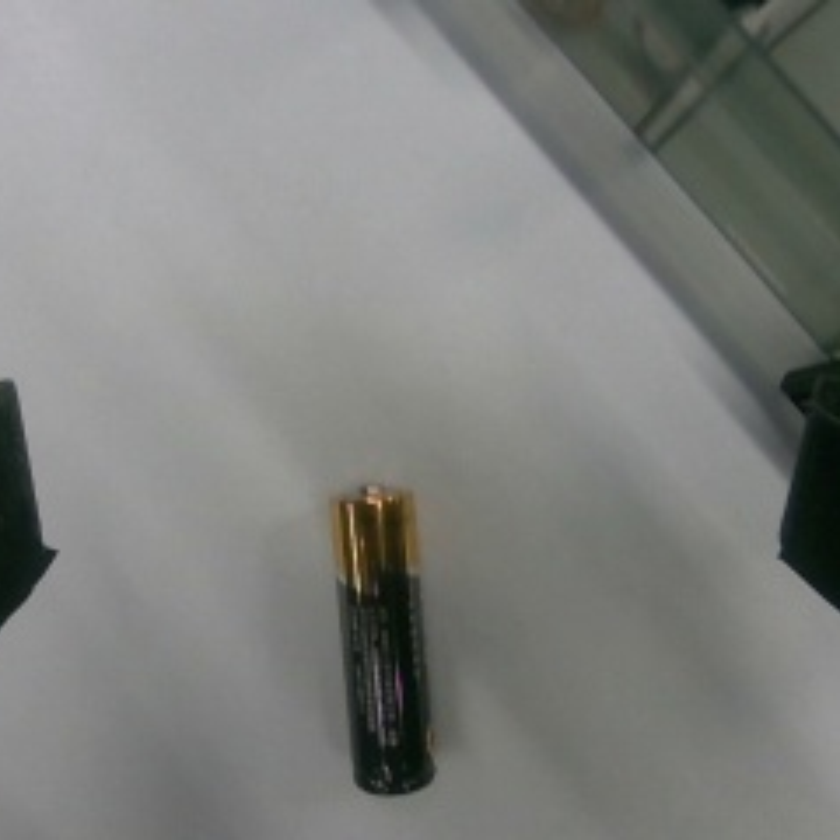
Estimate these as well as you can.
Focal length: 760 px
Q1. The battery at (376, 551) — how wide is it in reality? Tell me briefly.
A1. Approximately 1.2 centimetres.

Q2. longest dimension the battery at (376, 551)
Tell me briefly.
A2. About 4.9 centimetres.

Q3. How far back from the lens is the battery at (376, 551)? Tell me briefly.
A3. About 12.3 centimetres.

